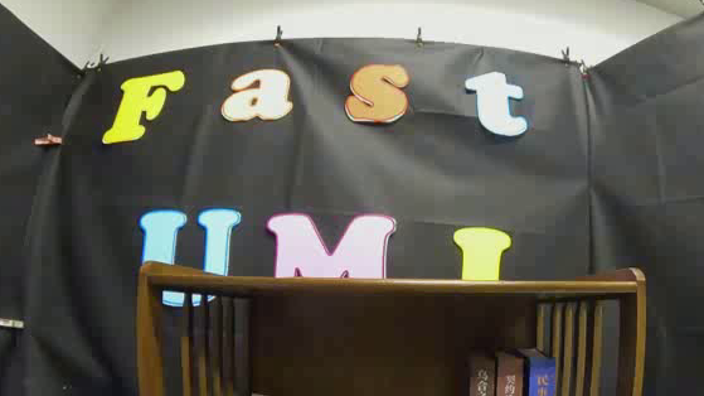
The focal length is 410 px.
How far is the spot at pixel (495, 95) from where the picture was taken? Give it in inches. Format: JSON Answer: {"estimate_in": 49.3}
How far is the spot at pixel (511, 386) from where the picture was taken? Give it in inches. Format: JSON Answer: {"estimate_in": 18.2}
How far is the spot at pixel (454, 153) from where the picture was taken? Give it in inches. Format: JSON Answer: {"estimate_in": 45.5}
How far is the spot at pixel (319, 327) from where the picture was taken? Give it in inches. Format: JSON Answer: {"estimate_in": 26.9}
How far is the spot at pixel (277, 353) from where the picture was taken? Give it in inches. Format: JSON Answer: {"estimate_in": 26.7}
